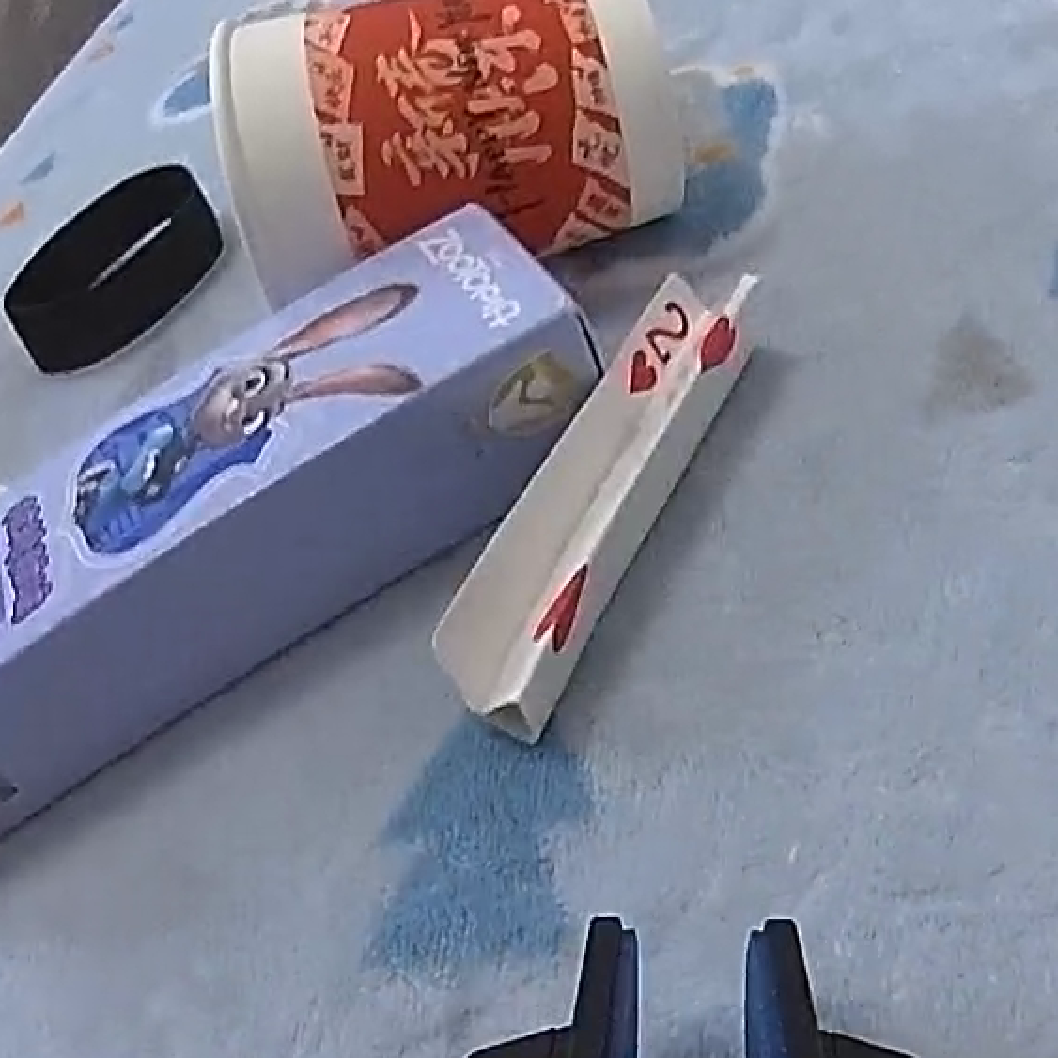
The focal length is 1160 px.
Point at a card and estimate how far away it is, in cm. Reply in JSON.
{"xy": [609, 489], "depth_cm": 17.4}
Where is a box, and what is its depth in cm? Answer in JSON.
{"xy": [196, 555], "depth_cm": 16.1}
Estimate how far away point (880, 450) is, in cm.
18.1
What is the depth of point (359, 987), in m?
0.15
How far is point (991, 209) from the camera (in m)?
0.21
